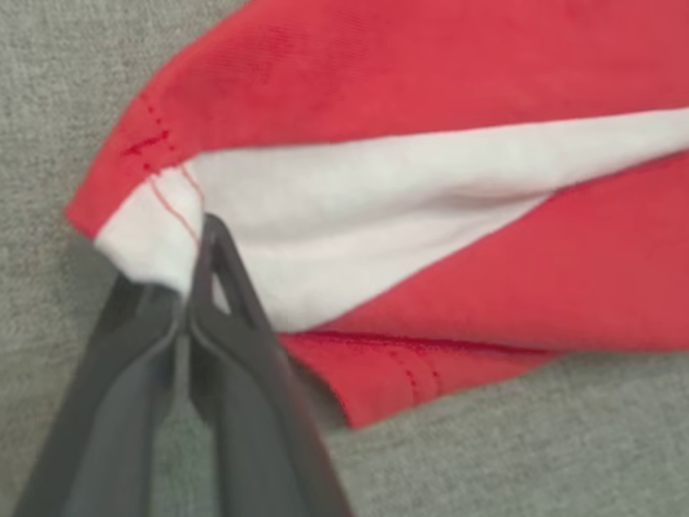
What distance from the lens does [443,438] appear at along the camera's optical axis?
12.5 cm

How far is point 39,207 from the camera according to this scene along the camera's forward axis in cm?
9.6

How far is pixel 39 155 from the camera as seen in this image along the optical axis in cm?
9.8

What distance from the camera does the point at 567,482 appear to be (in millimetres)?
137

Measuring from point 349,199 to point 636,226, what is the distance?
0.068 meters

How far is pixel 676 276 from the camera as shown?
0.150 metres

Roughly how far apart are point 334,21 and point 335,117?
0.72 inches

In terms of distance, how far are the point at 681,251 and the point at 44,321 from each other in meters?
0.130

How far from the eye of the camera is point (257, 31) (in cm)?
10.5

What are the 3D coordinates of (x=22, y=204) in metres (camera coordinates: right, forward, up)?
(-0.052, 0.095, 0.009)

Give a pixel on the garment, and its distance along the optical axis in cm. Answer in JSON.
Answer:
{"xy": [565, 78], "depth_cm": 14.1}

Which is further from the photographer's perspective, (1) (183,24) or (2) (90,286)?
(1) (183,24)

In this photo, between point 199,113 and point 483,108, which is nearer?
point 199,113

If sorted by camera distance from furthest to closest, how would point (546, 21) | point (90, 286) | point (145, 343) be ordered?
point (546, 21)
point (90, 286)
point (145, 343)

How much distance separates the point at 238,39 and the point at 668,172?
10.5cm

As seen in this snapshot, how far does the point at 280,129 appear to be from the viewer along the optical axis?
0.108 meters

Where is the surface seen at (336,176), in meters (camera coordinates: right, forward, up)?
(-0.001, 0.112, 0.015)

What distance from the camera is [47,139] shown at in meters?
0.100
